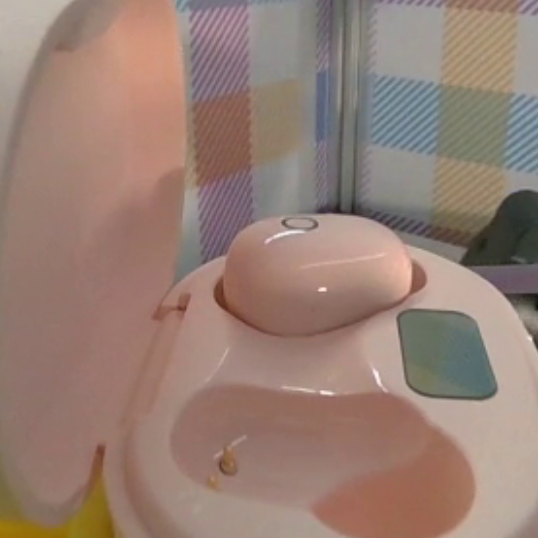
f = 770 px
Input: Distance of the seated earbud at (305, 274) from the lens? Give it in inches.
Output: About 3.2 in.
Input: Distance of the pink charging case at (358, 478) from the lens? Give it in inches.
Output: About 2.5 in.
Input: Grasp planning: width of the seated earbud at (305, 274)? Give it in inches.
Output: About 0.8 in across.
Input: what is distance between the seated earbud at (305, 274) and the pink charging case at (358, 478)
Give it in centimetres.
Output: Around 2.3 cm, point to point.
